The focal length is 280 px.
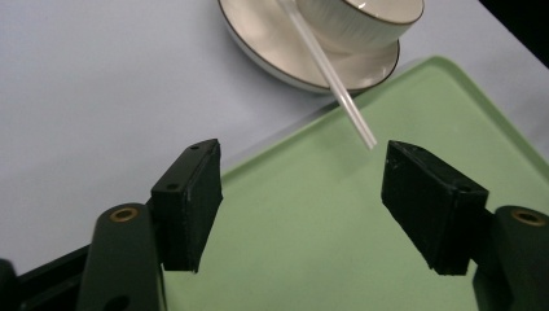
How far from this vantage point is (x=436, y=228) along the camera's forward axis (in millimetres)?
76

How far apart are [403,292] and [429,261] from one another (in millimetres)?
149

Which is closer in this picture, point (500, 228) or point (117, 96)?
point (500, 228)

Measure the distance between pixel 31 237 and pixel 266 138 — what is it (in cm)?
15.3

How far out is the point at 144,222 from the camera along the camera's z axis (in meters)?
0.067

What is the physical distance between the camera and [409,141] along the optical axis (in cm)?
26.5

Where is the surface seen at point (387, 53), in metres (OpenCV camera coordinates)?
(0.108, -0.098, 0.268)

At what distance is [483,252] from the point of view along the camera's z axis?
0.226 ft

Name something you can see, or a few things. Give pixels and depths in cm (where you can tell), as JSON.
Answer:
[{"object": "cream saucer", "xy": [272, 55]}, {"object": "ribbed bowl", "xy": [356, 22], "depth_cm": 20.9}, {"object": "white chopstick", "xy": [337, 78], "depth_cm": 21.7}]

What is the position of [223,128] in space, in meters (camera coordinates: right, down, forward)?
(-0.039, -0.020, 0.212)

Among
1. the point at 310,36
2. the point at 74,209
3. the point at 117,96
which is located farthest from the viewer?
the point at 310,36

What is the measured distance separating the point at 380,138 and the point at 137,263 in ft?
0.781

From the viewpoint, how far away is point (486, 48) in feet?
1.257

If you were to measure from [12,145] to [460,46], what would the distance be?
468 mm

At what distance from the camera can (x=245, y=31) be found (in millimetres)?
248

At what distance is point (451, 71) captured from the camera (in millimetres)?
328

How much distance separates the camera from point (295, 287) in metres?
0.179

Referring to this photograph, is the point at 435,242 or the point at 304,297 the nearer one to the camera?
the point at 435,242
